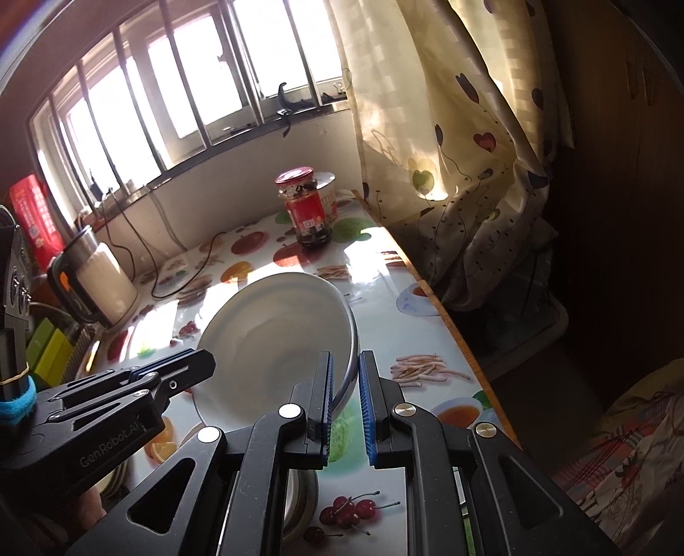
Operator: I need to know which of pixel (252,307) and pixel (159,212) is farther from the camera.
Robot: Pixel (159,212) is the more distant one.
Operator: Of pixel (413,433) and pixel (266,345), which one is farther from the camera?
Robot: That's pixel (266,345).
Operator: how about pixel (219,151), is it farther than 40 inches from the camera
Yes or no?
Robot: no
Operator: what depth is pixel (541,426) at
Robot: About 21.0 inches from the camera.
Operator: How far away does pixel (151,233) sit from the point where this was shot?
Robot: I'd estimate 22.8 inches.
